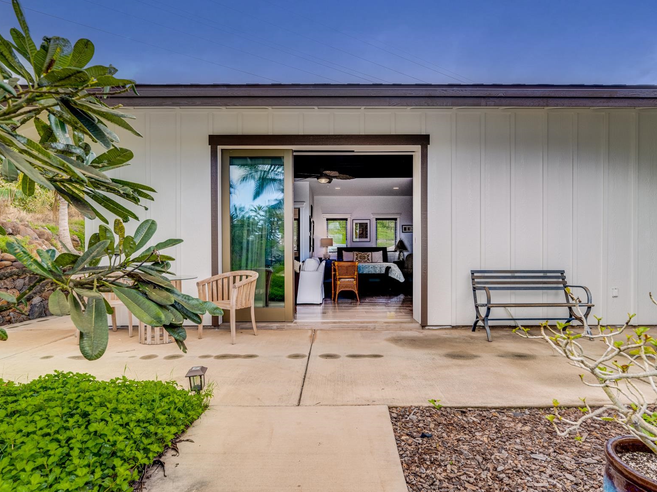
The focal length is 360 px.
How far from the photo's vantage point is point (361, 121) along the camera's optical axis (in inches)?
176

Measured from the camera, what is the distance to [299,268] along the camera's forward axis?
724 cm

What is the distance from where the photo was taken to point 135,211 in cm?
448

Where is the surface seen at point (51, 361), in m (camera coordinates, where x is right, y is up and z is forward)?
(-2.43, -1.02, 3.17)

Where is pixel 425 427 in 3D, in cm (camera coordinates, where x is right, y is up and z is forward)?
(53, -99, 189)

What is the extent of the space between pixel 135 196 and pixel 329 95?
3216mm

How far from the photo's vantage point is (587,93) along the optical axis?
3798 millimetres

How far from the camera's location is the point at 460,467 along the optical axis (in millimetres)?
1527

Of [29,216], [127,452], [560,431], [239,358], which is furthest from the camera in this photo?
[29,216]

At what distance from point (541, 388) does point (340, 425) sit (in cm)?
149

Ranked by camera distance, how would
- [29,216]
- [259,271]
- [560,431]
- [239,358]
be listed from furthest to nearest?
1. [29,216]
2. [259,271]
3. [239,358]
4. [560,431]

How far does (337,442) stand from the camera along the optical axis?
5.69ft

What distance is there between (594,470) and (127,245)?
6.65 feet

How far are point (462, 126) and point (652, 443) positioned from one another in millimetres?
4064

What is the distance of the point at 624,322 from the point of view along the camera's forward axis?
4.37 m

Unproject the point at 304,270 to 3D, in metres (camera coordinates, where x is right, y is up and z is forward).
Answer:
(-0.46, -0.49, 6.98)

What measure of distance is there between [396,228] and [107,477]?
460 inches

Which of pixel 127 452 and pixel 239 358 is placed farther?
pixel 239 358

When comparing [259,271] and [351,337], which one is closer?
[351,337]

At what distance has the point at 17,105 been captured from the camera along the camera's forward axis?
884 millimetres

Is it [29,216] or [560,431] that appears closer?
[560,431]

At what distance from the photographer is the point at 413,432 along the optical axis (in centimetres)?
183

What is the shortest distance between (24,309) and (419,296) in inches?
162
